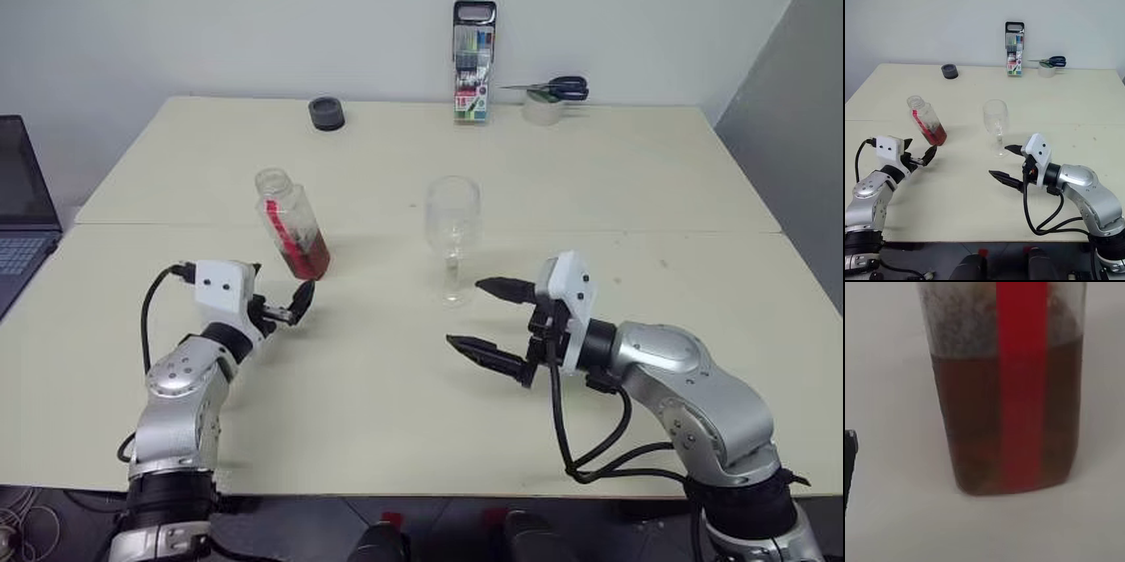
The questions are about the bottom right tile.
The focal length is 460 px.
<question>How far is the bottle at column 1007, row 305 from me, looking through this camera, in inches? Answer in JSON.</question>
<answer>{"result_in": 4.7}</answer>
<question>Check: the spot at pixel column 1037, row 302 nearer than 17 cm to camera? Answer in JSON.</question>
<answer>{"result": true}</answer>
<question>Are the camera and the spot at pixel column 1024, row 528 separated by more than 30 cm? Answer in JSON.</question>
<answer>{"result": false}</answer>
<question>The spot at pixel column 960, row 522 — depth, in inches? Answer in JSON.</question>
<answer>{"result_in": 5.8}</answer>
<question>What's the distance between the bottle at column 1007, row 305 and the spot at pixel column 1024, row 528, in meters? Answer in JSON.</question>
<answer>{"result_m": 0.069}</answer>
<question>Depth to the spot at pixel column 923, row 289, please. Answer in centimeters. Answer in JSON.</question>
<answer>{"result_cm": 12.5}</answer>
